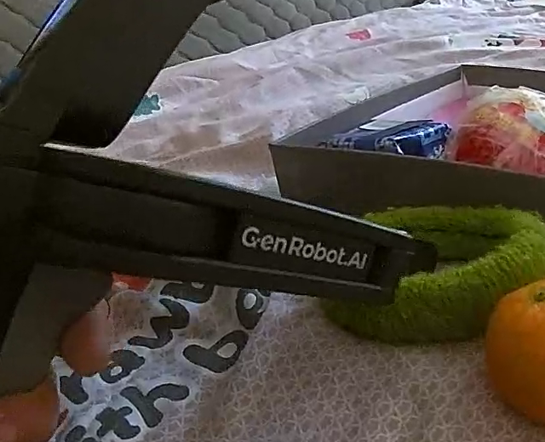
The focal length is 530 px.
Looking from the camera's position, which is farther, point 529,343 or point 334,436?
point 334,436

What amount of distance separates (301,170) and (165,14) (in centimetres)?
15.9

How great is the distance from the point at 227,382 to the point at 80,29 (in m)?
0.115

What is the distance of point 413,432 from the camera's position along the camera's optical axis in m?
0.122

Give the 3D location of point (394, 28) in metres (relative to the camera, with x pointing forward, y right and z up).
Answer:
(0.710, 0.160, 0.287)

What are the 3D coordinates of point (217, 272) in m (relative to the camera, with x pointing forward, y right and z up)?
(0.099, -0.010, -0.010)

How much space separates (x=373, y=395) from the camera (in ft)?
0.450

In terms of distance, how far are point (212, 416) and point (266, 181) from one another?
0.180 m

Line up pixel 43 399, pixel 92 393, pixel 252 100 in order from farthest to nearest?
pixel 252 100 → pixel 92 393 → pixel 43 399

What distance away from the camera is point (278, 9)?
3.300ft

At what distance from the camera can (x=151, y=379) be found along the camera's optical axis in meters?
0.171

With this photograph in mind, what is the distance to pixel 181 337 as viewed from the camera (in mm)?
189

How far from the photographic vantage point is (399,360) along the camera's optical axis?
14.5 centimetres

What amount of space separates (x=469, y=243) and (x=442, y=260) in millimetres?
15

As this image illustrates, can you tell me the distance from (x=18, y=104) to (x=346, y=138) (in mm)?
191

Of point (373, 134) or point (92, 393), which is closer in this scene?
point (92, 393)

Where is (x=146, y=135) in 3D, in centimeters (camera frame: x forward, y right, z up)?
(45.9, -11.3, 8.1)

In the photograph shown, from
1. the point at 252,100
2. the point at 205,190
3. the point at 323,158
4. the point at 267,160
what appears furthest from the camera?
the point at 252,100

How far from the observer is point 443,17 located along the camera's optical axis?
77.1 cm

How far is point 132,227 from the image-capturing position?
0.302 feet

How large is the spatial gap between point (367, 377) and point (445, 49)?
507 millimetres

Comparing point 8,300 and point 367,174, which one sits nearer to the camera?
point 8,300

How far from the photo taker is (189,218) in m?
0.096
